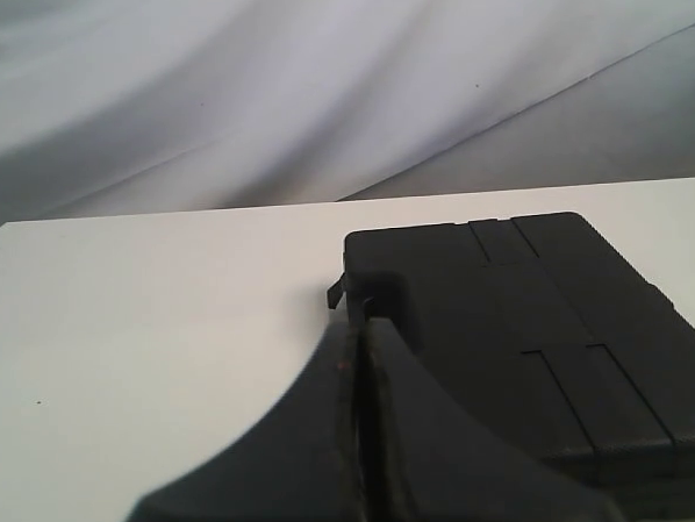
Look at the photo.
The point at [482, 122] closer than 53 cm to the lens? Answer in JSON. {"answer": false}
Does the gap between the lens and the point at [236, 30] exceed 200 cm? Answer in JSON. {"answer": false}
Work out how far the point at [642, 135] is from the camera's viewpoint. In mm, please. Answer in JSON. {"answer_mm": 953}
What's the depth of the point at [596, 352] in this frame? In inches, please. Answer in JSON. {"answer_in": 13.5}
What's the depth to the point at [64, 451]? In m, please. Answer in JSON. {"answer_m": 0.398}
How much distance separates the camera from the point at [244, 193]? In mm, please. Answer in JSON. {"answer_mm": 996}
